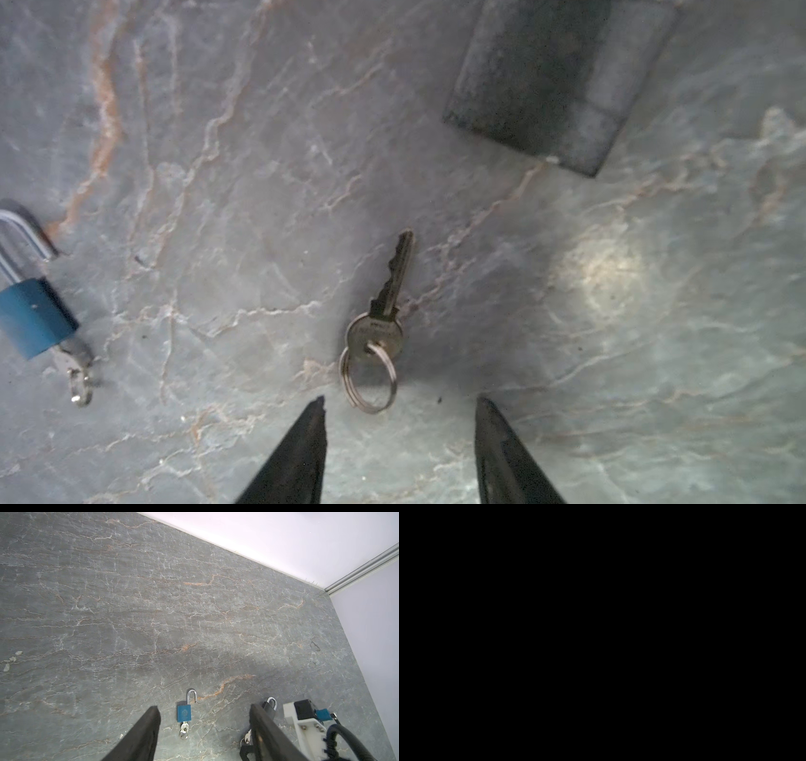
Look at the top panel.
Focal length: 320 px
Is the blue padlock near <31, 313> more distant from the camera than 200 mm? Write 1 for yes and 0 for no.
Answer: 0
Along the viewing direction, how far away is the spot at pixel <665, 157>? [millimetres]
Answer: 66 mm
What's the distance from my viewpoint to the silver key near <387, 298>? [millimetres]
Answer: 92 mm
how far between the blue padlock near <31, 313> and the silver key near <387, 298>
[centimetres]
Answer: 13.6 cm
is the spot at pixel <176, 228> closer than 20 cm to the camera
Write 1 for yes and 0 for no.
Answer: 1
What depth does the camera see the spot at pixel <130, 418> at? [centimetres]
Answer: 14.3 cm
